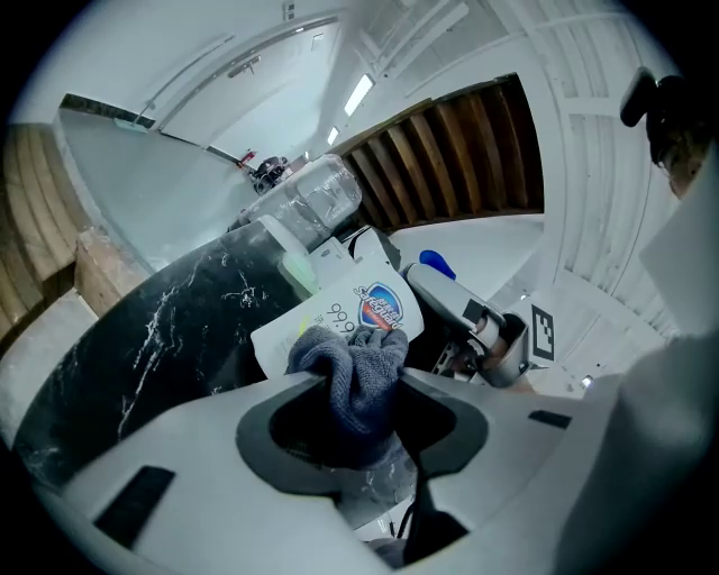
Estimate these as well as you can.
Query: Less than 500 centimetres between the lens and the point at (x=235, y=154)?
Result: Yes.
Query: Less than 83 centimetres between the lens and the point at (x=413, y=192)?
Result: No.
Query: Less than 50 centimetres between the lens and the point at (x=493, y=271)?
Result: No.
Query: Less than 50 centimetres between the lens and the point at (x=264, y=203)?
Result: No.
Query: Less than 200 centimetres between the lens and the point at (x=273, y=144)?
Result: No.
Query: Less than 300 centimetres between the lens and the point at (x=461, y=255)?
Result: Yes.
